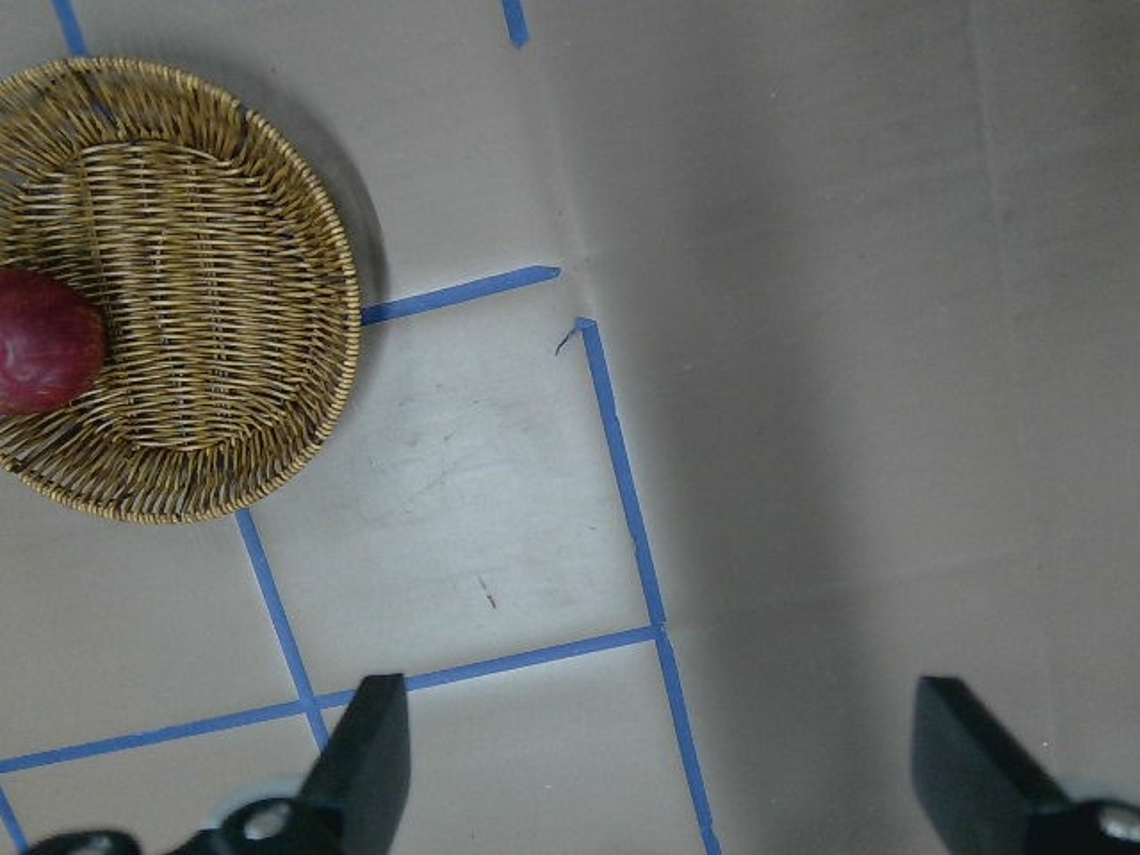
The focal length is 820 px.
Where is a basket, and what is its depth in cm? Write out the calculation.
Position in the image: (152, 195)
Edge pixels: (179, 72), (179, 521)
Apparent size = 521 - 72 = 449 px
Real size ≈ 24.4 cm
Distance = focal length * real size / apparent size = 820 * 24.4 / 449 = 44.6 cm
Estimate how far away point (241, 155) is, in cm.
44.6
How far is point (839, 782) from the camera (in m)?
0.547
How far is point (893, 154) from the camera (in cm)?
45.9
